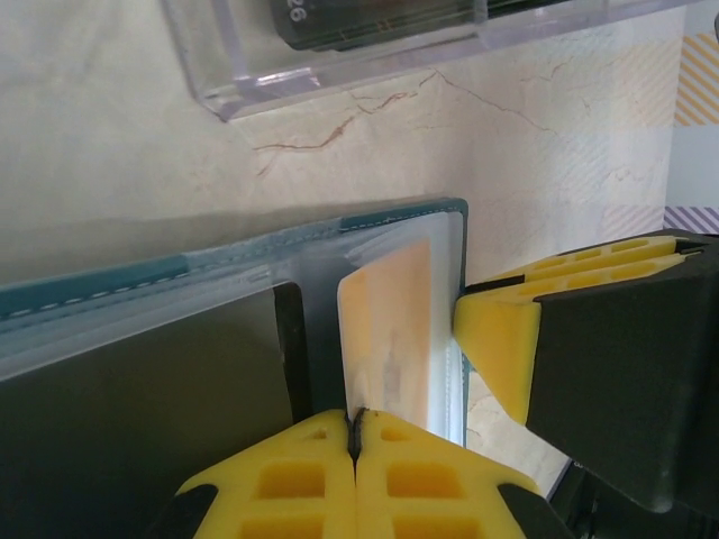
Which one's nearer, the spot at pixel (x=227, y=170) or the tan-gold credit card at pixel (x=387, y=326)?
the spot at pixel (x=227, y=170)

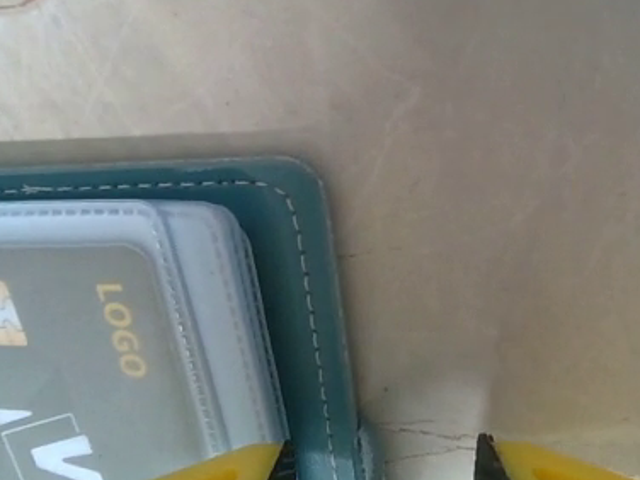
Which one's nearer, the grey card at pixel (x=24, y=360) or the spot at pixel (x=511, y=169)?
the spot at pixel (x=511, y=169)

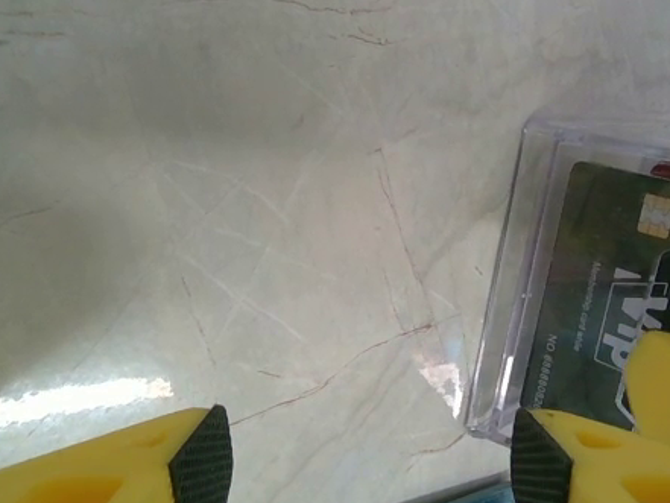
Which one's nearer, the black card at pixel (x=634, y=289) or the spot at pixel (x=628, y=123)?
the black card at pixel (x=634, y=289)

